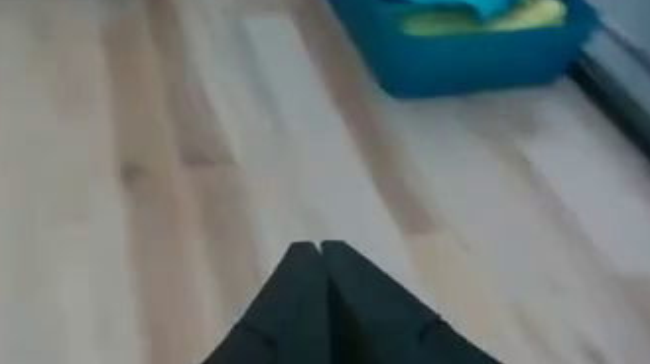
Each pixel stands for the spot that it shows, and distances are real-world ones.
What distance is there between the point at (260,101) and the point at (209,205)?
4.6 inches or so.
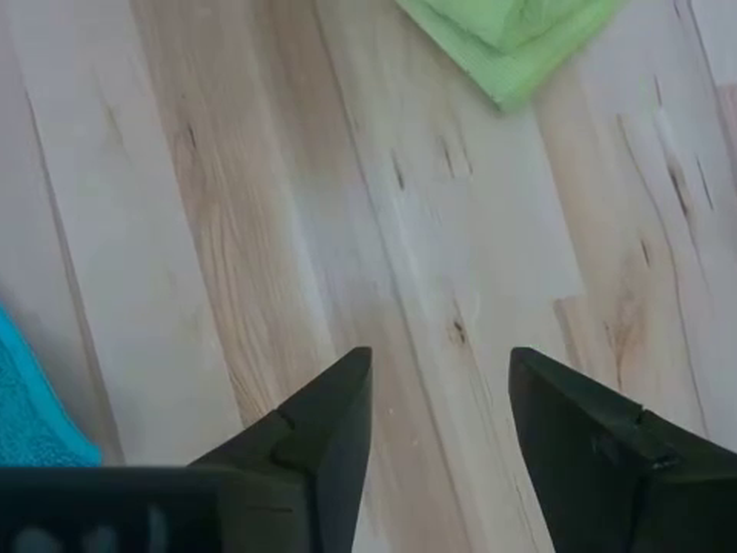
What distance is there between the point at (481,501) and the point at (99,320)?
6.9 inches or so.
